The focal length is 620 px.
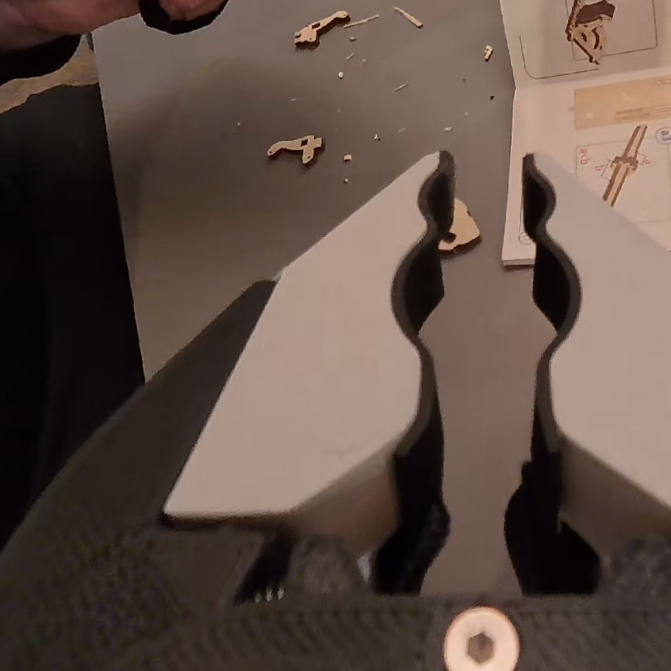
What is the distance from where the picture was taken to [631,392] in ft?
0.238

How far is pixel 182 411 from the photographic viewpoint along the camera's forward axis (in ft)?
0.272

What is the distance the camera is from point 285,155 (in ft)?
0.959

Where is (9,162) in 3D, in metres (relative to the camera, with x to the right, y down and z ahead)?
(-0.171, -0.100, 0.383)

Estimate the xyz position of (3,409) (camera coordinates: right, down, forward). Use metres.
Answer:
(-0.113, 0.022, 0.272)

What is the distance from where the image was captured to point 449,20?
284mm

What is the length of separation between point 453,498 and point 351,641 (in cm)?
13.9

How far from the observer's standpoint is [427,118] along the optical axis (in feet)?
0.857

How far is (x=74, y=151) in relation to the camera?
37.6 centimetres

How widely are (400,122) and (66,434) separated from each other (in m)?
0.178

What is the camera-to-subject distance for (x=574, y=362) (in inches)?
3.04

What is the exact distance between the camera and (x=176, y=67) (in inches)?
14.48

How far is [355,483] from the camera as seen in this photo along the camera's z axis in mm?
72

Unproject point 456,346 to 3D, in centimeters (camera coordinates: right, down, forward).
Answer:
(4.2, 0.3, 20.9)

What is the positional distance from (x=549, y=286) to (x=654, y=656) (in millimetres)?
62
